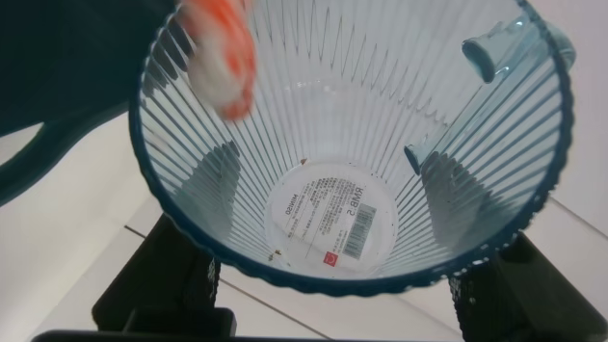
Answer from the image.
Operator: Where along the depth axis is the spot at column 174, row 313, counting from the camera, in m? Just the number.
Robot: 0.065
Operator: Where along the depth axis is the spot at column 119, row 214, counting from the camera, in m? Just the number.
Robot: 0.503
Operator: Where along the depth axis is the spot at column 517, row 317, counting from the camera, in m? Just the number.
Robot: 0.069
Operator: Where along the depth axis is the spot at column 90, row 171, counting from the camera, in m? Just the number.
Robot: 0.325
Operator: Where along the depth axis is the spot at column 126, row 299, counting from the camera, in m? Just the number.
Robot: 0.068
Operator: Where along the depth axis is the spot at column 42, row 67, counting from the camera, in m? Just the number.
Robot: 0.093
